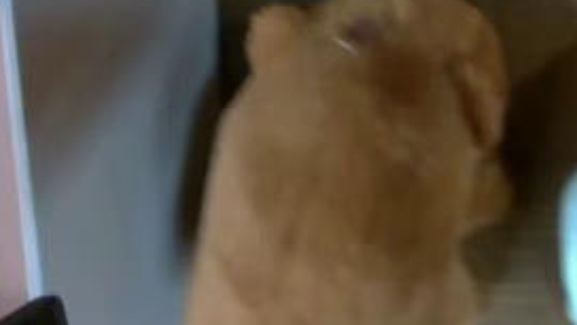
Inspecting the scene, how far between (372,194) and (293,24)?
0.048 meters

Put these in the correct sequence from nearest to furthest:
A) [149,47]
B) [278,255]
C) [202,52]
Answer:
1. [278,255]
2. [149,47]
3. [202,52]

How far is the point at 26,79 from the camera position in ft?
0.522

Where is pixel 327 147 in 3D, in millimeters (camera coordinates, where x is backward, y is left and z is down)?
(-142, -8, -3)

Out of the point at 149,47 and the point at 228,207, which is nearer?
the point at 228,207

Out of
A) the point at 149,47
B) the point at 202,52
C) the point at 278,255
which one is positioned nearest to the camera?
the point at 278,255

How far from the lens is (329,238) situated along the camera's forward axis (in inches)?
5.56

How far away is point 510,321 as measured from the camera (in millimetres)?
219

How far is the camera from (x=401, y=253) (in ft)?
0.468

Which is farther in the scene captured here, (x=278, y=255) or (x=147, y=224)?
(x=147, y=224)

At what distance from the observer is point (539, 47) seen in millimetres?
197

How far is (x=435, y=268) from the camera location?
148 mm

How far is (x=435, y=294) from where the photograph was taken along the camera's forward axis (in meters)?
0.150

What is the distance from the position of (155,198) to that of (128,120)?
1.08 inches

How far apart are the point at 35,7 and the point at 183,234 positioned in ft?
0.299

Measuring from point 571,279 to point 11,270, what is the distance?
22.6 centimetres

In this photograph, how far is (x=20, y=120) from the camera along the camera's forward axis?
0.523ft

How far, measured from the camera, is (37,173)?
16.4cm

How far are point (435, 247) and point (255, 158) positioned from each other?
0.141ft

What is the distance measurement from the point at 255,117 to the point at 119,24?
5.8 centimetres

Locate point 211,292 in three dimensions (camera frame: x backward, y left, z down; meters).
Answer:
(-0.160, 0.016, 0.028)

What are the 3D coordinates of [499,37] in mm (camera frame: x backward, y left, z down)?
(-201, -64, -38)
